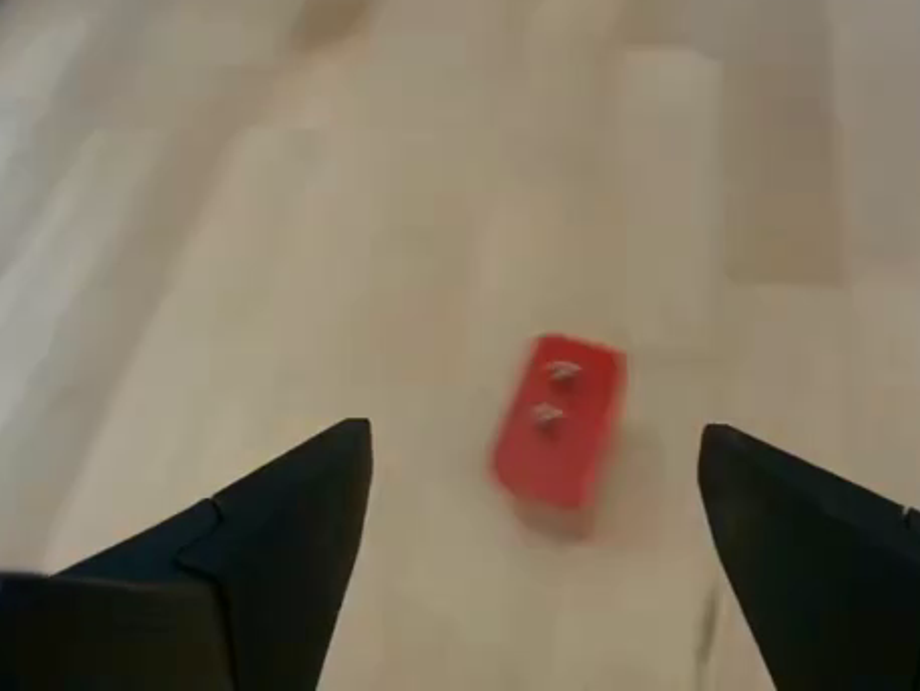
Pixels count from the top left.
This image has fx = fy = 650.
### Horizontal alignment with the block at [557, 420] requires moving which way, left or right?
Right for the block at [557, 420].

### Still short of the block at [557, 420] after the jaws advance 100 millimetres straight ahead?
no

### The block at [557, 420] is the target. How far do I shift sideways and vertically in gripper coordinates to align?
It's 13 millimetres to the right and 27 millimetres down in the gripper's frame.

